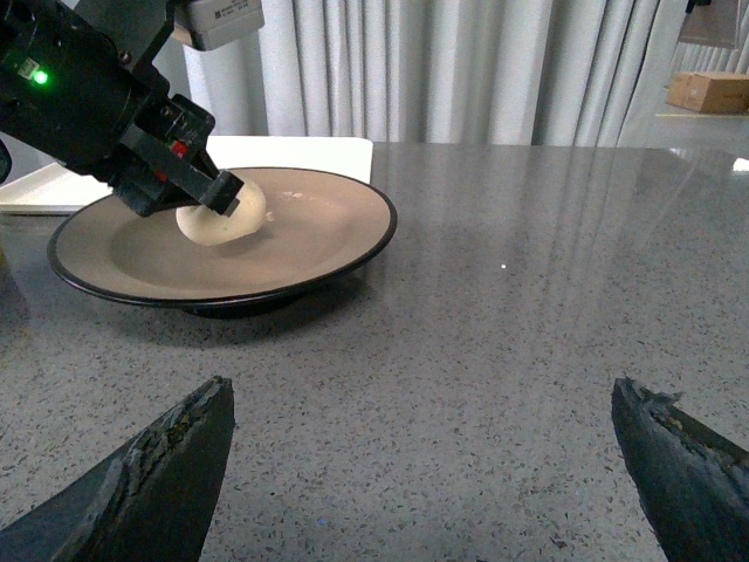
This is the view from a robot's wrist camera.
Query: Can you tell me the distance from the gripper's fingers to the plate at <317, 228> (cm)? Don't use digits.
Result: twenty-seven centimetres
